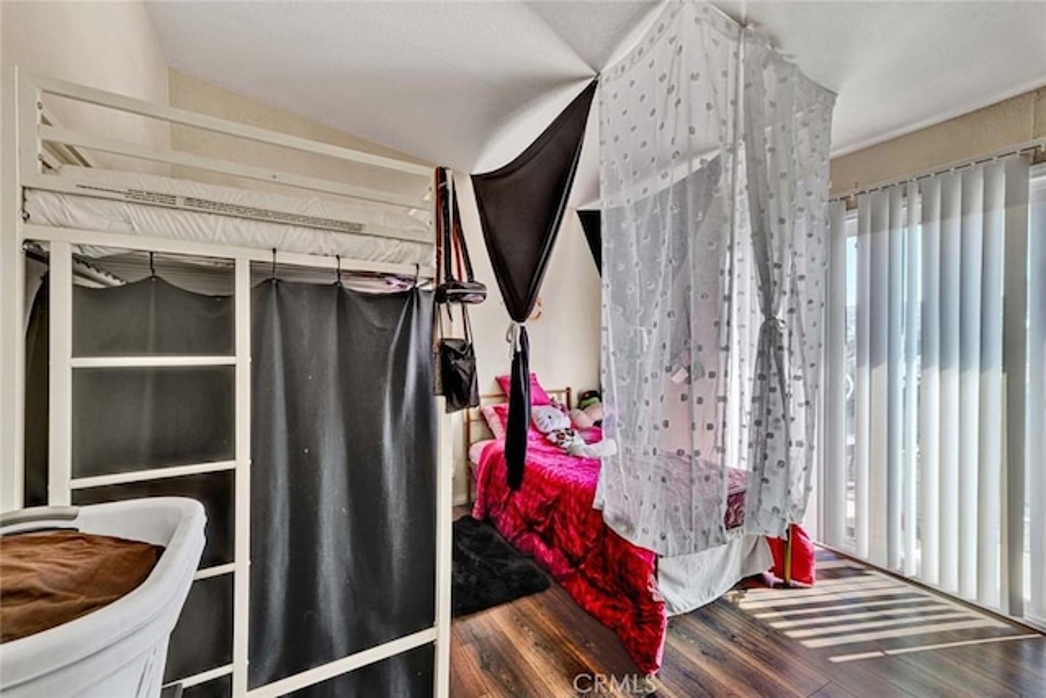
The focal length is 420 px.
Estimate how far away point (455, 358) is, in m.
1.447
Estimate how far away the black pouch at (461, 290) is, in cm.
144.0
